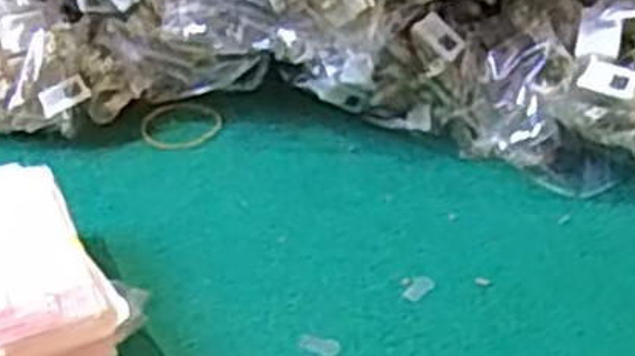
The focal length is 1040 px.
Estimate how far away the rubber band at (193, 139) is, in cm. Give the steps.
Edges: (139, 131), (224, 120)
Physical size ≈ 4.6 cm
Size in pixels = √((224 - 139)² + (131 - 120)²) = 86 px
Depth = focal length × physical size / size in pixels = 1040 × 4.6 / 86 = 55.6 cm
